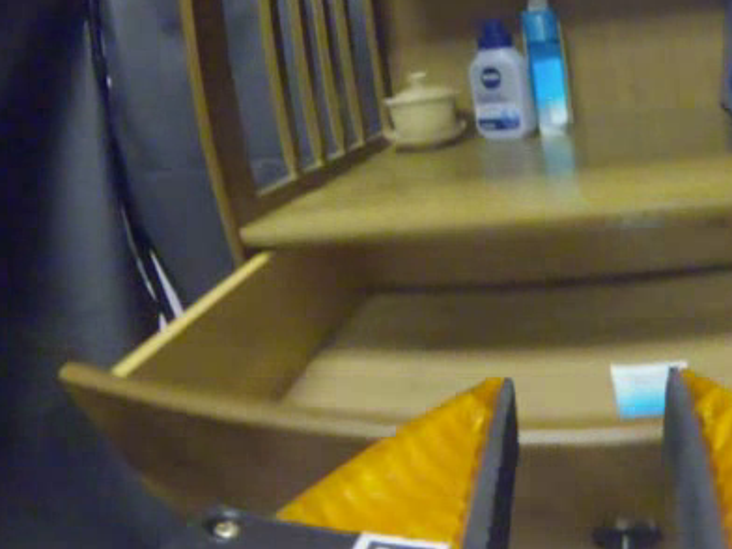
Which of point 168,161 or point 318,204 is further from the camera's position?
point 168,161

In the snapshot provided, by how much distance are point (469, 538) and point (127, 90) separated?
0.842 metres

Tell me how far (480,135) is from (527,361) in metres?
0.334

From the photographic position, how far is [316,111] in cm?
55.4

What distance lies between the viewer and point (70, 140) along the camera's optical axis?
2.567 ft

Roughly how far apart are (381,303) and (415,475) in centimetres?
44.7

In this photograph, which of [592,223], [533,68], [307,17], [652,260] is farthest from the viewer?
[533,68]

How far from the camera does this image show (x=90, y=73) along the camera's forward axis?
766 millimetres

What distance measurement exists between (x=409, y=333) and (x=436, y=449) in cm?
38.2

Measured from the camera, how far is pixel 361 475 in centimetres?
10.9

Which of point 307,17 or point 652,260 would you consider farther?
point 307,17

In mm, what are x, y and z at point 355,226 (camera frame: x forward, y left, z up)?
(413, 7, 36)

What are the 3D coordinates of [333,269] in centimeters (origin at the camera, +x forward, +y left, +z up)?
(52.2, 2.8, 0.4)

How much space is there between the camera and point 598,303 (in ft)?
1.535

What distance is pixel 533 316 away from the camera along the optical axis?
1.569 feet

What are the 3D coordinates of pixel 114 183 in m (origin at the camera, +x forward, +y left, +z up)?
(0.828, 0.372, 0.121)

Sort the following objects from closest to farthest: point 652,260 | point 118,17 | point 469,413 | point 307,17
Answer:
point 469,413, point 652,260, point 307,17, point 118,17

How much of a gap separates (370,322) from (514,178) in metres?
0.187

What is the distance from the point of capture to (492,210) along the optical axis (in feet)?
1.276

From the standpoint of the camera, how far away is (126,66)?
766mm

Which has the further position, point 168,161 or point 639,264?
point 168,161

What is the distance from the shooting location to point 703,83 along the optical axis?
0.579 metres

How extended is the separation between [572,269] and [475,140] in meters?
0.219
